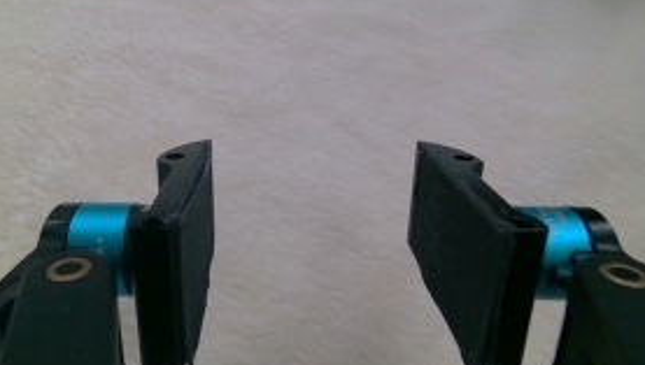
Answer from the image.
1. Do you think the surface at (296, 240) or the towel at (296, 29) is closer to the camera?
the surface at (296, 240)
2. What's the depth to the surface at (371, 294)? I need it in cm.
about 17.0 centimeters
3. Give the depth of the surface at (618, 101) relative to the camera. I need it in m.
about 0.248 meters
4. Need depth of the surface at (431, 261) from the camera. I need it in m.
about 0.101 meters
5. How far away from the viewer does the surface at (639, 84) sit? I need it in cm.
about 25.7 centimeters
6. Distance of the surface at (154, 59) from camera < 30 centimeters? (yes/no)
yes
